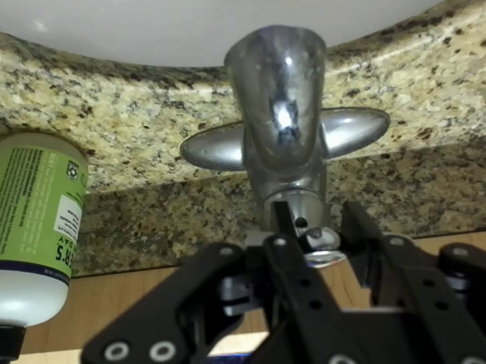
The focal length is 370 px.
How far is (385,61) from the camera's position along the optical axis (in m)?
0.23

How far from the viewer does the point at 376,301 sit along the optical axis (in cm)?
13.0

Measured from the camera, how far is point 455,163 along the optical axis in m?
0.30

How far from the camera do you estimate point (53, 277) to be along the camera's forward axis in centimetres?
23.9

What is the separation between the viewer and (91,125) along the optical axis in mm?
272

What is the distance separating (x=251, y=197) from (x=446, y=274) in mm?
213

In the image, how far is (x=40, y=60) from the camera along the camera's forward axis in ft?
0.74

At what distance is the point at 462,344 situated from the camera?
0.238 feet

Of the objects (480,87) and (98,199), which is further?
(98,199)

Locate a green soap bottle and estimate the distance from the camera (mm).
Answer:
[24,202], 245 mm

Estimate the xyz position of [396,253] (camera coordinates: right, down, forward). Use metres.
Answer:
(0.050, 0.023, 0.120)

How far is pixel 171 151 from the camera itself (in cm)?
30.2

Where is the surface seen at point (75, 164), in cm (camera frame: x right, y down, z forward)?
(-12.6, -1.4, 28.3)

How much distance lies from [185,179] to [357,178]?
152 millimetres

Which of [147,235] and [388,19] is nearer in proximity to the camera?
[388,19]

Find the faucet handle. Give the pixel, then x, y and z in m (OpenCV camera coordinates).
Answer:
(324,239), at (0.036, 0.025, 0.162)

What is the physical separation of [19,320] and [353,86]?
0.26m

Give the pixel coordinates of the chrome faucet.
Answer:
(281, 101)

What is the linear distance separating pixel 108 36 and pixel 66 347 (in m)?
0.23

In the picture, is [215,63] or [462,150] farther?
[462,150]
